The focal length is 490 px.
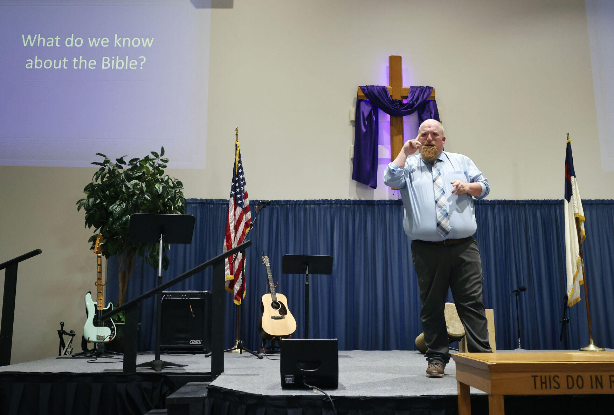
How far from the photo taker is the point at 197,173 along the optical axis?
20.5ft

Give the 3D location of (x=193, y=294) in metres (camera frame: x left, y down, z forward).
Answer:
(1.16, 0.89, 5.04)

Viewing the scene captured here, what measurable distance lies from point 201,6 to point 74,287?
396 cm

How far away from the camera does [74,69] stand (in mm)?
6281

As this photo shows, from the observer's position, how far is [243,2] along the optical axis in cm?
662

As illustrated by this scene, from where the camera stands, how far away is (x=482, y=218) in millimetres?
6133

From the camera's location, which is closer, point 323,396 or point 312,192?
point 323,396

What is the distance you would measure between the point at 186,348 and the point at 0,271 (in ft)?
9.21

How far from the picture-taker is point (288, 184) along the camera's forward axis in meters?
6.27

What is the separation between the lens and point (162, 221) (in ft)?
12.2

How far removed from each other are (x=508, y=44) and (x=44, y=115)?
604cm

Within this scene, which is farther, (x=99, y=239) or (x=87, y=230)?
(x=87, y=230)

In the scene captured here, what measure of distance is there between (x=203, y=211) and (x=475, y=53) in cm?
410

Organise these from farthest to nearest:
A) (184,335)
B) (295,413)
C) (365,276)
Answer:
(365,276) → (184,335) → (295,413)

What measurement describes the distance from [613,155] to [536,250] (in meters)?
1.69

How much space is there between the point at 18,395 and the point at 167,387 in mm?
1075

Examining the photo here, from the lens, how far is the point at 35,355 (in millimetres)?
5816

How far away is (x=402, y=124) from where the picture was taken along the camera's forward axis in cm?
629

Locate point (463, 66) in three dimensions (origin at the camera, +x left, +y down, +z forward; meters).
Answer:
(-2.07, -1.85, 6.49)

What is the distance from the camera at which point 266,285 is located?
19.1 ft

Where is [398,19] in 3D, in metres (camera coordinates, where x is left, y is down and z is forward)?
(-1.23, -2.52, 6.60)

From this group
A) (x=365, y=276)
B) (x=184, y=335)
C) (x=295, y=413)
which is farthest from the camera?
(x=365, y=276)

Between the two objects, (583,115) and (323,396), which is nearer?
(323,396)
